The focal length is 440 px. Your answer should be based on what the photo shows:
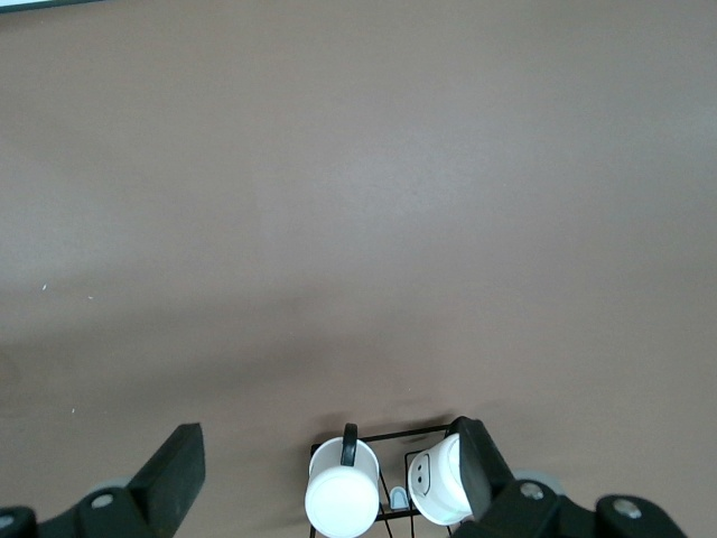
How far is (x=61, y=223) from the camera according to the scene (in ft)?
1.988

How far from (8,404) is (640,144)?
995 millimetres

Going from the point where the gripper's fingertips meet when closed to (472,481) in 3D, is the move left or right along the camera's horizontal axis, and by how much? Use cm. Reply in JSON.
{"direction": "right", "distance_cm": 4.5}

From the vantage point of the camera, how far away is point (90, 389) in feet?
2.083

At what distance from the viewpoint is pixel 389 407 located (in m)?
0.651

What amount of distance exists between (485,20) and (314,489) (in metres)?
0.639

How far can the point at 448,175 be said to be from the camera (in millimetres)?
613

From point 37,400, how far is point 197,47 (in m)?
0.560

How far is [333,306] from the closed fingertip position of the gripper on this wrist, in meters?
0.468

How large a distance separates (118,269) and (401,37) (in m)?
0.514

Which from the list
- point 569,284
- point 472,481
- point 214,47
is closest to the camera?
point 472,481

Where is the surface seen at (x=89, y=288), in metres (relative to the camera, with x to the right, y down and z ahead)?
(-0.391, 0.026, 0.618)

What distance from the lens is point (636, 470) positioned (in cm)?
67.3

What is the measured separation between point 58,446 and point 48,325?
0.609 feet

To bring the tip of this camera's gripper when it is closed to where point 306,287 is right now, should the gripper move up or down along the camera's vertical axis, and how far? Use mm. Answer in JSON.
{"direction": "up", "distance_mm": 36}

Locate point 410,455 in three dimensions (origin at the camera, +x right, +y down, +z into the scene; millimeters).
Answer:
(75, 282, 658)

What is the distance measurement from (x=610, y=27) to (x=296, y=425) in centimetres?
72.4

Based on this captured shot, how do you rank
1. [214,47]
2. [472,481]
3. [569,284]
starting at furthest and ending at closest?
[569,284]
[214,47]
[472,481]

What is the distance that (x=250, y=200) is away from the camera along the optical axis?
610mm

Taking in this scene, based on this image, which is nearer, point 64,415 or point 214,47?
point 214,47

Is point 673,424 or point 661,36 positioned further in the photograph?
point 673,424

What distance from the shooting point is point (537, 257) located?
2.068ft

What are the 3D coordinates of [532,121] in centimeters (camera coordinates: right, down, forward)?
(24.1, -21.0, 60.8)

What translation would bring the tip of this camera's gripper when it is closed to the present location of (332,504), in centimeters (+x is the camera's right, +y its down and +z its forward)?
(-2.2, 20.4, 32.1)

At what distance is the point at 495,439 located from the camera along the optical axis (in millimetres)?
661

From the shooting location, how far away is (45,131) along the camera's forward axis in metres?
0.591

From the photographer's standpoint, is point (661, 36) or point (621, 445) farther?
point (621, 445)
